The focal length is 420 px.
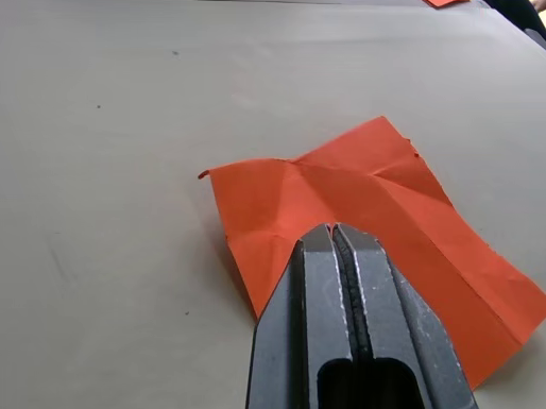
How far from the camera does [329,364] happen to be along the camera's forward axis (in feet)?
0.189

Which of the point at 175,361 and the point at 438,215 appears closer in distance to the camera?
the point at 175,361

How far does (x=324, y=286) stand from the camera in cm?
6.8

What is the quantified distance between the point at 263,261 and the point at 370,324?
10.8 cm

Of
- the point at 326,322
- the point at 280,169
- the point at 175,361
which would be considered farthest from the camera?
the point at 280,169

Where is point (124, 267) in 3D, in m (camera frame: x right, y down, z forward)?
(-0.058, 0.025, 0.167)

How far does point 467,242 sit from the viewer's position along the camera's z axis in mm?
212

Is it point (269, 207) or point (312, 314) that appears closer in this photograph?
point (312, 314)

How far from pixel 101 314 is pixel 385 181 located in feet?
0.460

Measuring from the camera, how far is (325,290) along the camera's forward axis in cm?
6.7

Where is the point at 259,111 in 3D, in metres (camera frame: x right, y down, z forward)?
(-0.008, -0.058, 0.262)

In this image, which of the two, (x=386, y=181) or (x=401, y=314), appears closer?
(x=401, y=314)

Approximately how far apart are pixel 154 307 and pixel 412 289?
0.116 metres

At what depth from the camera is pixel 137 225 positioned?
0.181m

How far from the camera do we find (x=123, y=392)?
0.138 meters

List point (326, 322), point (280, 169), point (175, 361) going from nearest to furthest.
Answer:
1. point (326, 322)
2. point (175, 361)
3. point (280, 169)

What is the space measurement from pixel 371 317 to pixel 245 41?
29.1cm

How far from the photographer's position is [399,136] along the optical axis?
0.837ft

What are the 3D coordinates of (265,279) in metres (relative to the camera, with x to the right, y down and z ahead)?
(-0.003, 0.030, 0.167)

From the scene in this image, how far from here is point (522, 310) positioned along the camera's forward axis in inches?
7.66

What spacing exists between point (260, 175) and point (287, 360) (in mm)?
144

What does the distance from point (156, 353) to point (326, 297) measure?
0.340ft

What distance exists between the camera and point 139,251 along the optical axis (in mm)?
174
